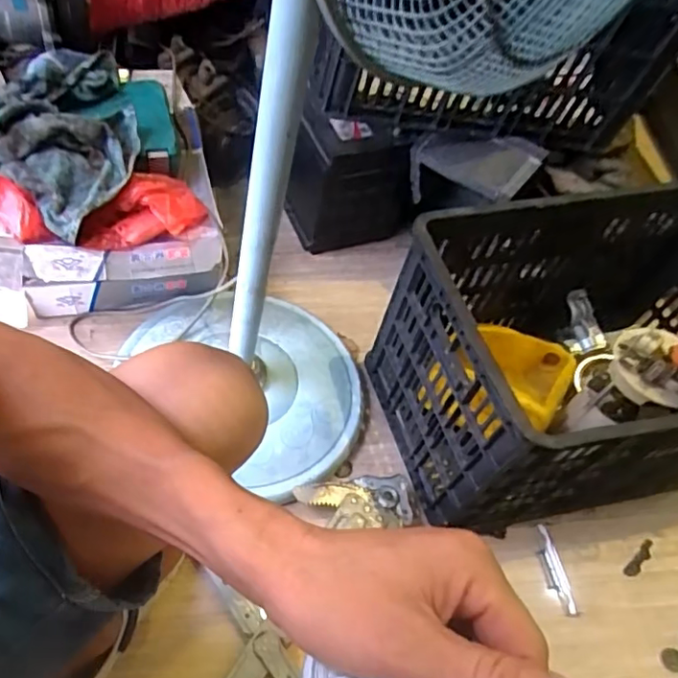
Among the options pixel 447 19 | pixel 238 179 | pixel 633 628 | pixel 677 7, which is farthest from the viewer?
pixel 238 179

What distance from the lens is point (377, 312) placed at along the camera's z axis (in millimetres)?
1001

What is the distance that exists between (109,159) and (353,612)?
31.30 inches

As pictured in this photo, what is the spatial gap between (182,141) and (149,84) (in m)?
0.092

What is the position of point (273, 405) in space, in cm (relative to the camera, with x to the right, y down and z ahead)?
(-9.9, 10.0, 79.8)

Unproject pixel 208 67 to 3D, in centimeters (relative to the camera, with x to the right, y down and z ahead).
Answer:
(-23.1, -43.2, 101.4)

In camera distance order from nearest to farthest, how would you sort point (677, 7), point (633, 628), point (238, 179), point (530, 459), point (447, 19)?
1. point (447, 19)
2. point (530, 459)
3. point (633, 628)
4. point (677, 7)
5. point (238, 179)

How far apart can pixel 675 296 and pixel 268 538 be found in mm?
920

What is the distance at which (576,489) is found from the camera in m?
0.771

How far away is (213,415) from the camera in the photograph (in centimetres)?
34.2

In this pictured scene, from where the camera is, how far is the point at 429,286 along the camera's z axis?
746 millimetres

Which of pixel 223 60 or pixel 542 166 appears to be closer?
pixel 542 166

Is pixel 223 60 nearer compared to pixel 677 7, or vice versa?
pixel 677 7

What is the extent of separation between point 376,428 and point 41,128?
63.8 centimetres

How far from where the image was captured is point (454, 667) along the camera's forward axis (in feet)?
0.599

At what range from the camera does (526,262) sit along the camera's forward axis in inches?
35.11

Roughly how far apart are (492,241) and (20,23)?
0.729m

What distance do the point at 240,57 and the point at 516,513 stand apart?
0.911m

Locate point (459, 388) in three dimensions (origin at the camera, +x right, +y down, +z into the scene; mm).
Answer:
(132, 67, 695)

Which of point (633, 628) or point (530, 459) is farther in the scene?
point (633, 628)

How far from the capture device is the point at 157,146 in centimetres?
87.0

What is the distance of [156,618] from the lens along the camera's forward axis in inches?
24.40

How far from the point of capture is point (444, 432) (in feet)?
2.439
